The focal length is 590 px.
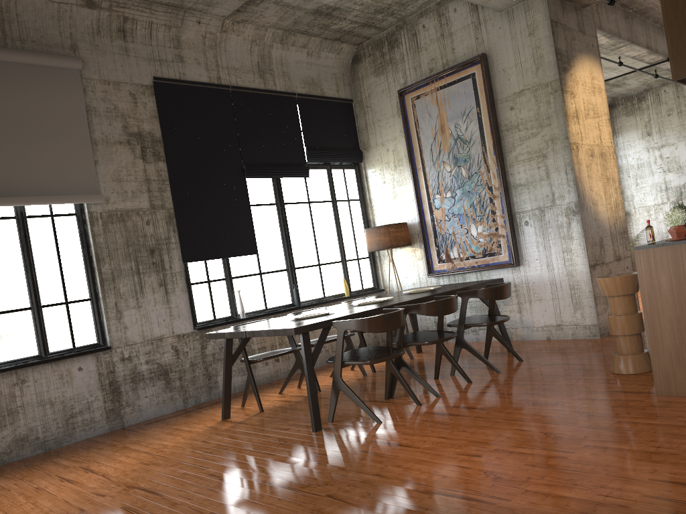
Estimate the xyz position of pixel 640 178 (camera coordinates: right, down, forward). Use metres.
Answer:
(8.92, -2.93, 17.78)

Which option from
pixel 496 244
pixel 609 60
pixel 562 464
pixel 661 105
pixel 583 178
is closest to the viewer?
pixel 562 464

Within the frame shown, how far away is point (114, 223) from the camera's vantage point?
7349 millimetres

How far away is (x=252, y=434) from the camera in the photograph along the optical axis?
19.3 feet

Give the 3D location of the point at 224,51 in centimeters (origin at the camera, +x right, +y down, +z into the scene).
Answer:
(-175, -331, 873)

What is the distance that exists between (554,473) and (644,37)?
1040cm

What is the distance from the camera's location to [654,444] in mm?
3915

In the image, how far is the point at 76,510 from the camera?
4.46m

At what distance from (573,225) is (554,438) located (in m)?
4.41

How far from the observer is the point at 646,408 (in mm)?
4676

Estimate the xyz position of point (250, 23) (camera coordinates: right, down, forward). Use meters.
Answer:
(-1.36, -3.73, 8.73)

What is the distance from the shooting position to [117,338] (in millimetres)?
7232

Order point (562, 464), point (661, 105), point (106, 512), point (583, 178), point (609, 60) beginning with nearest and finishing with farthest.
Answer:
point (562, 464), point (106, 512), point (583, 178), point (609, 60), point (661, 105)

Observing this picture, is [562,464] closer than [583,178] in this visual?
Yes

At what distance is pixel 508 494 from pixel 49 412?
5283mm

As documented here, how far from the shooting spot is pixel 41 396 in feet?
21.6

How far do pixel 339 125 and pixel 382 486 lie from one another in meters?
7.49

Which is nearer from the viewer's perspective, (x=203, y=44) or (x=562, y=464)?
(x=562, y=464)

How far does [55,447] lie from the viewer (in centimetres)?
663

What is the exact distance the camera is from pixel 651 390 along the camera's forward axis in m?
5.15

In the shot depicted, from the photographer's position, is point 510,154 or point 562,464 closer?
point 562,464

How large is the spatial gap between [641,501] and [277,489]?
2.33 metres

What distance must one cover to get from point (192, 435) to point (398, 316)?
8.27 ft
